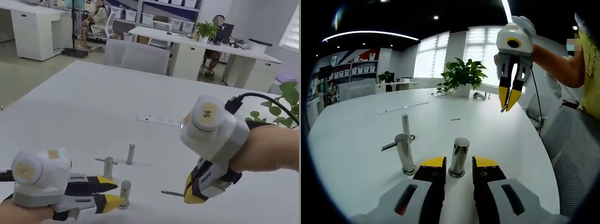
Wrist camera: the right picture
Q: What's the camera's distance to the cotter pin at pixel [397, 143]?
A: Around 9.9 centimeters.
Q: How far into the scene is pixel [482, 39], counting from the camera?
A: Around 210.2 centimeters.
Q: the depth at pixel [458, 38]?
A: Around 240.8 centimeters.
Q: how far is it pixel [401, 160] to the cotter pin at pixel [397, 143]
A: Around 3.3 centimeters.
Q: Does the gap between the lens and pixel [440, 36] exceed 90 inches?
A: Yes.
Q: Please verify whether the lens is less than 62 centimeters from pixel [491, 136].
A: Yes.
